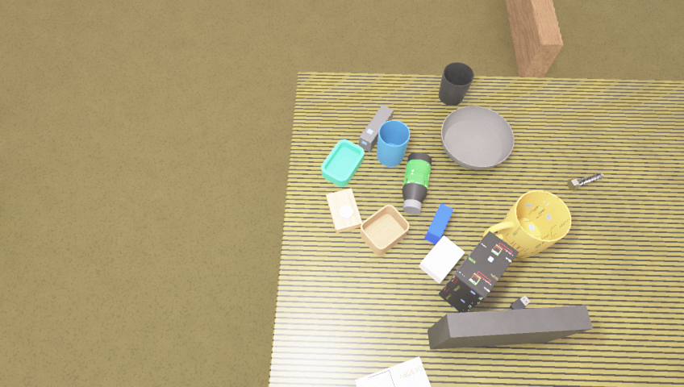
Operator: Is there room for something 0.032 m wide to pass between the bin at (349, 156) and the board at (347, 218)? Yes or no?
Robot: no
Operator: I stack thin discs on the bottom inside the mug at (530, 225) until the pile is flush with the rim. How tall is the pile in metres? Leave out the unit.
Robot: 0.090
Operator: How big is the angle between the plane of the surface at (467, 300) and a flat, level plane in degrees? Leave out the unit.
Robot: 90
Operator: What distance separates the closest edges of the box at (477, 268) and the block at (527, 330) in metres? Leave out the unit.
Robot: 0.019
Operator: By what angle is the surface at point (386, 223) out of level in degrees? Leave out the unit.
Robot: 0
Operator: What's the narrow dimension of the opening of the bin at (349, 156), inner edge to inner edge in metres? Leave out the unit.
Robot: 0.042
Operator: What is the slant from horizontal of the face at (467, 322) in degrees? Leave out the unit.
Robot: 0
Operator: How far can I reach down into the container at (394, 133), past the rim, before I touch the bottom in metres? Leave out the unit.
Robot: 0.070
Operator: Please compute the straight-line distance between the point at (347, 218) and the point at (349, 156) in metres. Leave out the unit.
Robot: 0.130
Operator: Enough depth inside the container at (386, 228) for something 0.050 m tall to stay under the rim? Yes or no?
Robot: no
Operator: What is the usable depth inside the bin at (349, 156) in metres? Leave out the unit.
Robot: 0.016
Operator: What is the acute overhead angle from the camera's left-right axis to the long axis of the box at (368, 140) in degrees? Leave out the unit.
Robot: 59
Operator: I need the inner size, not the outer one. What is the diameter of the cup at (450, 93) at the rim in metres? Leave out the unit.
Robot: 0.054
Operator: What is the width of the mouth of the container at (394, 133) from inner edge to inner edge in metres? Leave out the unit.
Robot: 0.050
